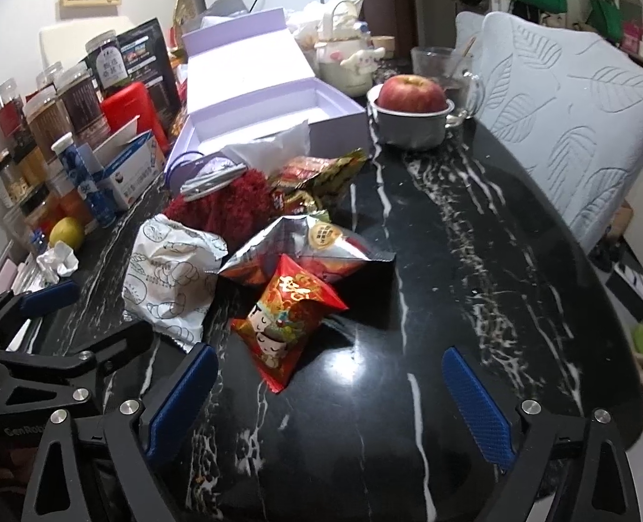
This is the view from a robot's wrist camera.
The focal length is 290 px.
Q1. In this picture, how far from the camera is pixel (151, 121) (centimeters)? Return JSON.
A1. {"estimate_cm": 38.9}

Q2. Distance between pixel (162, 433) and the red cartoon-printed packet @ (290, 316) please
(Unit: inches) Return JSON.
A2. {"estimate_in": 3.8}

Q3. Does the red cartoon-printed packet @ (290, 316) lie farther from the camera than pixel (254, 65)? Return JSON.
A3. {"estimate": false}

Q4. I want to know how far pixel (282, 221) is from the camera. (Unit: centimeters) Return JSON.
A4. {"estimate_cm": 18.8}

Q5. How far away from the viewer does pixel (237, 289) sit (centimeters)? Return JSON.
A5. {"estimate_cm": 21.4}

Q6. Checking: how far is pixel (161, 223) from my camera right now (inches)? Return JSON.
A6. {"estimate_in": 7.5}

